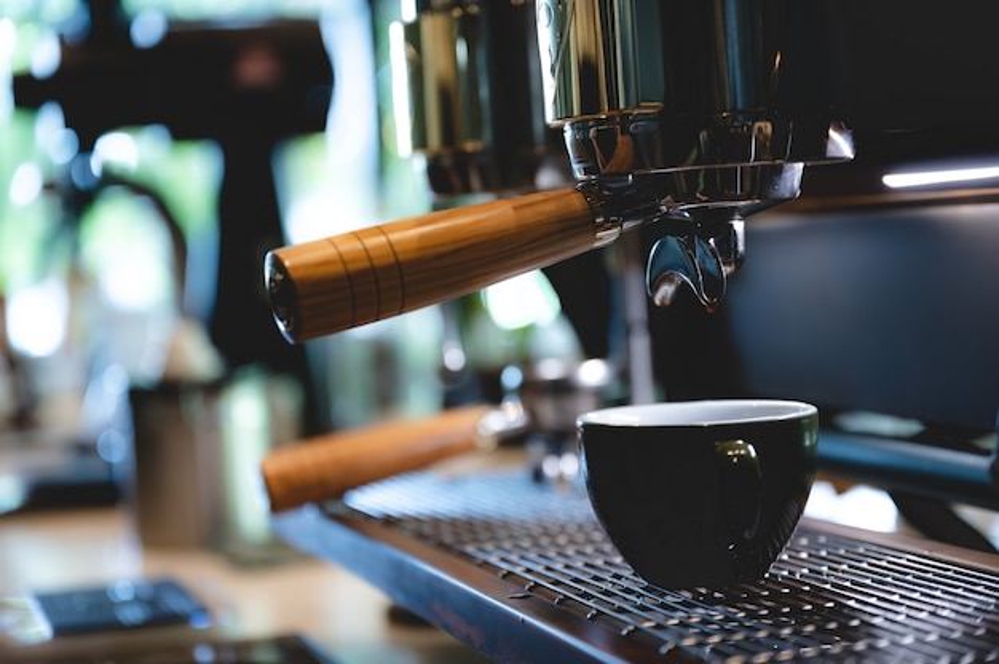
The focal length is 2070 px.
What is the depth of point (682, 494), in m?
0.664
